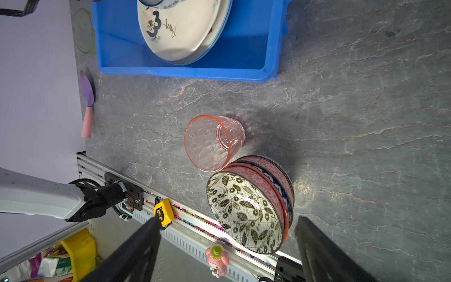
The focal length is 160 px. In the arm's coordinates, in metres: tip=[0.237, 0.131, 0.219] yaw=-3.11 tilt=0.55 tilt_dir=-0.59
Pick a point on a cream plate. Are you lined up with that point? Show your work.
Cream plate: at (176, 28)
Where the gripper would land: (279, 148)
Error right in the picture ≈ -0.191 m
Error up in the picture ≈ 0.204 m
Picture right, in the arm's axes = (cos(yaw), sin(yaw)) = (cos(-3.11), sin(-3.11)) = (-1.000, -0.032)
Picture up, in the arm's axes = (-sin(yaw), cos(yaw)) = (0.032, -1.000)
Move = error right · picture right + error up · picture up = -0.191 · (-1.000, -0.032) + 0.204 · (0.032, -1.000) = (0.198, -0.198) m
New position = tip + move = (0.237, 0.131) + (0.198, -0.198) = (0.435, -0.067) m
Length of the move = √(0.198² + (-0.198)²) = 0.280 m
Lined up (within 0.02 m)? 0.280 ≥ 0.02, so no
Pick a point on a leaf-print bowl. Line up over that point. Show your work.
Leaf-print bowl: at (245, 213)
Where the gripper would land: (279, 148)
Error right in the picture ≈ -0.041 m
Error up in the picture ≈ -0.091 m
Picture right, in the arm's axes = (cos(yaw), sin(yaw)) = (cos(-3.11), sin(-3.11)) = (-1.000, -0.032)
Picture up, in the arm's axes = (-sin(yaw), cos(yaw)) = (0.032, -1.000)
Move = error right · picture right + error up · picture up = -0.041 · (-1.000, -0.032) + (-0.091) · (0.032, -1.000) = (0.038, 0.092) m
New position = tip + move = (0.237, 0.131) + (0.038, 0.092) = (0.275, 0.223) m
Length of the move = √(0.038² + 0.092²) = 0.100 m
Already lined up (within 0.02 m)? 0.100 ≥ 0.02, so no
